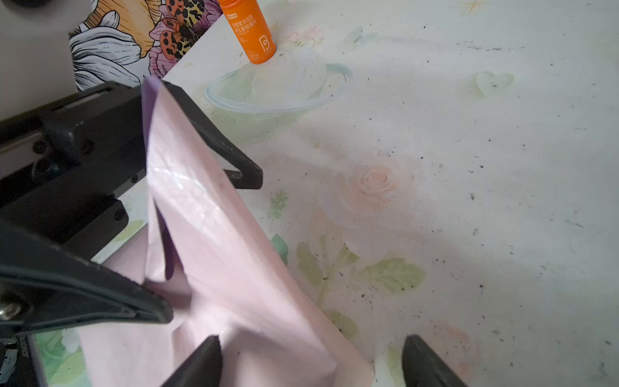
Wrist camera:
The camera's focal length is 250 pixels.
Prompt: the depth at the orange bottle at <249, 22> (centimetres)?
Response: 39.2 cm

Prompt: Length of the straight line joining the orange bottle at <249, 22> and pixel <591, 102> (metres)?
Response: 0.418 m

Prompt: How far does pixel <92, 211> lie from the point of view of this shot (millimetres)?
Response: 143 mm

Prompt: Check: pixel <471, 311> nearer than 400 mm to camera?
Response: yep

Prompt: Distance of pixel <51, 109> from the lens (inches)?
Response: 5.0 in

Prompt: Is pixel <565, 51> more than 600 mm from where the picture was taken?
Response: nope

